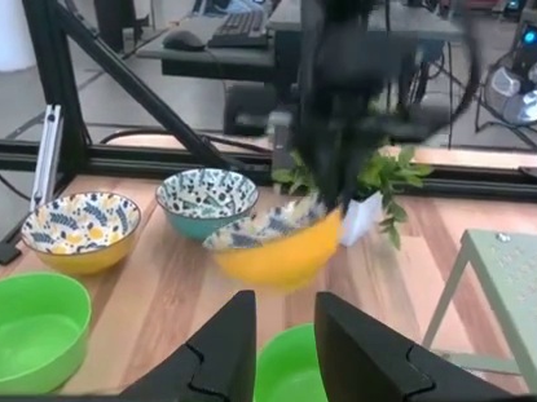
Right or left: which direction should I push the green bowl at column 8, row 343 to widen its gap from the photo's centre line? Left
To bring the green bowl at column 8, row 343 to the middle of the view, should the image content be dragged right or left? Right
